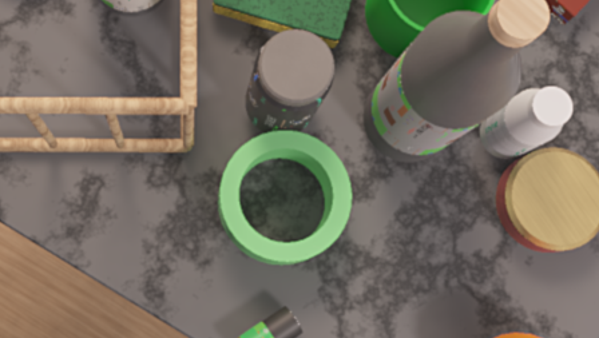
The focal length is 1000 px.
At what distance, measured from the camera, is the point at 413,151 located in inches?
32.09

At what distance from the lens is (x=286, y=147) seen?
808 millimetres

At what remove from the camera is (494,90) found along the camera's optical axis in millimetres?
659

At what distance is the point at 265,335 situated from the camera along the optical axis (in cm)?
80.5

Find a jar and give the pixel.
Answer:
(289, 82)

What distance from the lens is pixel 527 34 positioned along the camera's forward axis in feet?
1.887

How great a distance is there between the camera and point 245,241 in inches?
31.20

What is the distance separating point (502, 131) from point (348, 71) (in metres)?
0.141

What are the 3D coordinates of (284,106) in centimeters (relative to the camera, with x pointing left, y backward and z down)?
(1.1, -74.5, -4.7)

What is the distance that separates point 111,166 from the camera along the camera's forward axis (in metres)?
0.837

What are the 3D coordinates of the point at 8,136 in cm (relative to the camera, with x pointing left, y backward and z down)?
(24.5, -83.1, -2.7)

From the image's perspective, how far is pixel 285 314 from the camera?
812 millimetres
